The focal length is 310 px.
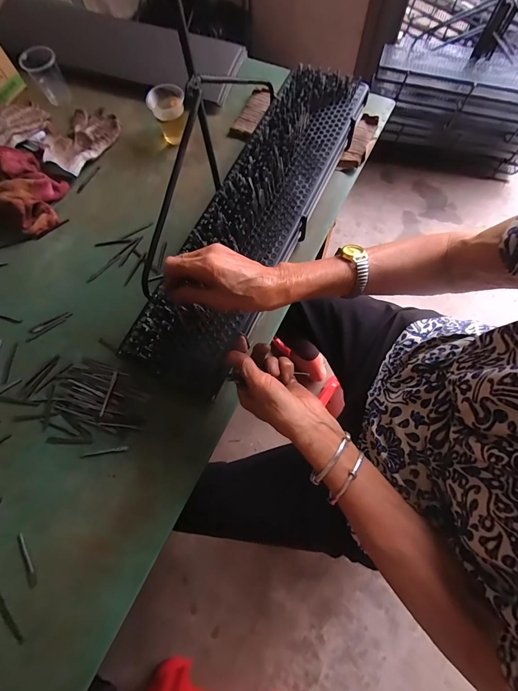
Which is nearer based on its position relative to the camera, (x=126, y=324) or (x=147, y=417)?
(x=147, y=417)

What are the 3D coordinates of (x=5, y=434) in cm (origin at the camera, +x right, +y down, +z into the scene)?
(-37.1, 13.0, 45.7)

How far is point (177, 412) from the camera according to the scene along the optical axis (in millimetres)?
449

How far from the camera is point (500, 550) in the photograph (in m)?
0.228

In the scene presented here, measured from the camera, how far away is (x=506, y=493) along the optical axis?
0.780 feet

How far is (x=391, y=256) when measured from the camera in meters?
0.363

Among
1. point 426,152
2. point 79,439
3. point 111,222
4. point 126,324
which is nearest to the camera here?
point 79,439

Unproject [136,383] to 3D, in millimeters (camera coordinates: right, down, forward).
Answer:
(-185, 57, 470)

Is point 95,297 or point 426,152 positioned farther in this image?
point 426,152

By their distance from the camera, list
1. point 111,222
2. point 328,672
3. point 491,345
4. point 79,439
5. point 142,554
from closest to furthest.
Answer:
1. point 491,345
2. point 142,554
3. point 79,439
4. point 111,222
5. point 328,672

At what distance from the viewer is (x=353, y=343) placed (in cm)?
53.9

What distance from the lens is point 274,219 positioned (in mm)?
480

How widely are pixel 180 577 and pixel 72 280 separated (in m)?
0.832

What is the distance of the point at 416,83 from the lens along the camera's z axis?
106.0cm

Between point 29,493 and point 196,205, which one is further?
point 196,205

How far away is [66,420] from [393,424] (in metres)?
0.457

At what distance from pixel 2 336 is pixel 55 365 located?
4.39 inches

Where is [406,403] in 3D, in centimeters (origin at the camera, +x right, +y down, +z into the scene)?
(18.1, 7.2, 38.3)

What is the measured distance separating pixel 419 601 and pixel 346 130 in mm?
646

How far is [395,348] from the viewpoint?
50.3 centimetres

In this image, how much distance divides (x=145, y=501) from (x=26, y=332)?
0.334m

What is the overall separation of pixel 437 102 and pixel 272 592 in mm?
1681

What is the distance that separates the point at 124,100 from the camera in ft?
2.171
